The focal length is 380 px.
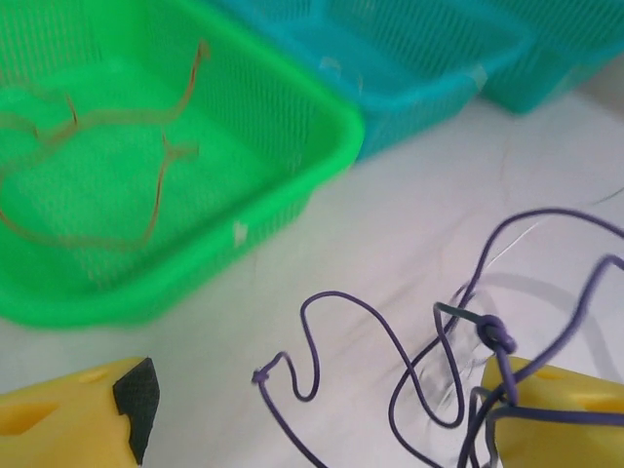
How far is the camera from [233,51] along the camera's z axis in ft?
1.130

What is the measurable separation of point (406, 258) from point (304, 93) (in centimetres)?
16.4

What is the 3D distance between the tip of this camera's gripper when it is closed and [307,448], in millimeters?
174

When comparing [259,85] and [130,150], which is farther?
[130,150]

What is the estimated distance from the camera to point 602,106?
21.36 inches

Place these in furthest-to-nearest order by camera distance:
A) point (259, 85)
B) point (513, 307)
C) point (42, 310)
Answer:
point (259, 85) → point (513, 307) → point (42, 310)

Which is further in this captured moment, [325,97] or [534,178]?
[534,178]

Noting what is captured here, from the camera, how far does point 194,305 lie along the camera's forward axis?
0.927 feet

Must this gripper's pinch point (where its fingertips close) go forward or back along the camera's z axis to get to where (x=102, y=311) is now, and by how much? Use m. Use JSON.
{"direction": "forward", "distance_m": 0.083}

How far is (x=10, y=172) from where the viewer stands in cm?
32.6

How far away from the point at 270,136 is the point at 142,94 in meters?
0.169

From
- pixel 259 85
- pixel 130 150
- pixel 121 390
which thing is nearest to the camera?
pixel 121 390

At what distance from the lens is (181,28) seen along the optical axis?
1.242 ft

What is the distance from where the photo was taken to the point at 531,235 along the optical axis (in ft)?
1.221

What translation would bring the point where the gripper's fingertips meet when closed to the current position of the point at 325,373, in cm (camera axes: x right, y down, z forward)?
(0.7, 6.3, 17.2)

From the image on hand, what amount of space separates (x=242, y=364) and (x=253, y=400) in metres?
0.025

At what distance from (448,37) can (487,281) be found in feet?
1.004

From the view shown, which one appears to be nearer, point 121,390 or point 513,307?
point 121,390

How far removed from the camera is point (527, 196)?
406 millimetres

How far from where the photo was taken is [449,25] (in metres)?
0.454

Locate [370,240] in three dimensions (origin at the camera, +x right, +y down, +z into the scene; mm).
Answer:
(52, 6, 342)

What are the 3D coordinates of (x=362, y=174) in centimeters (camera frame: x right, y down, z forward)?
(5.1, -6.1, 39.2)

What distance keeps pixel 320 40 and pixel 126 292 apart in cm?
48.1

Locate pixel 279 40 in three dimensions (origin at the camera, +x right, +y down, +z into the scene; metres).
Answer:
(-0.029, -0.166, 0.329)

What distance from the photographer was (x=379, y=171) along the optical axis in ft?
1.307

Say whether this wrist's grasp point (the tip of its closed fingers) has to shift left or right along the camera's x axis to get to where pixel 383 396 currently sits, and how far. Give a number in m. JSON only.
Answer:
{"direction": "right", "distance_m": 0.047}

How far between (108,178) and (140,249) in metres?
0.085
